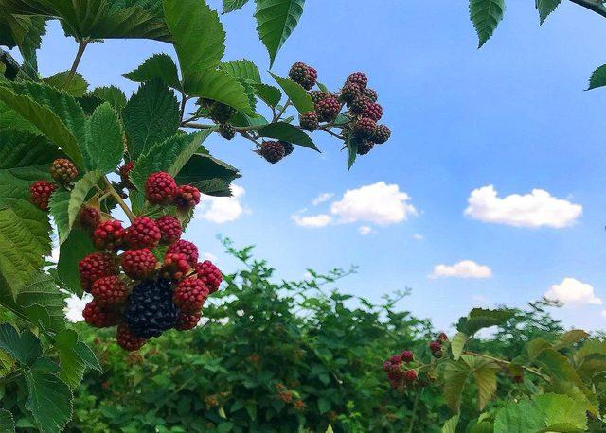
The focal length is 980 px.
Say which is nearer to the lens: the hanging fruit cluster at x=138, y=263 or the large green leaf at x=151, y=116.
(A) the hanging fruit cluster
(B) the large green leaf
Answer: (A) the hanging fruit cluster
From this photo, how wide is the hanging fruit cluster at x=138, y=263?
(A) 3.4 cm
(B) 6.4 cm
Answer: (B) 6.4 cm
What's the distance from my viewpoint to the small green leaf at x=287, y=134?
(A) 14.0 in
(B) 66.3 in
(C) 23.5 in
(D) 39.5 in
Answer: (C) 23.5 in
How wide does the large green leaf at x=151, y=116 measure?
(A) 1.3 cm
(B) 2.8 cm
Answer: (B) 2.8 cm
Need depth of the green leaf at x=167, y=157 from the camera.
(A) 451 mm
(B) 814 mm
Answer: (A) 451 mm
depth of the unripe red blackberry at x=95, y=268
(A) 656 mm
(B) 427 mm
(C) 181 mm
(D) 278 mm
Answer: (B) 427 mm
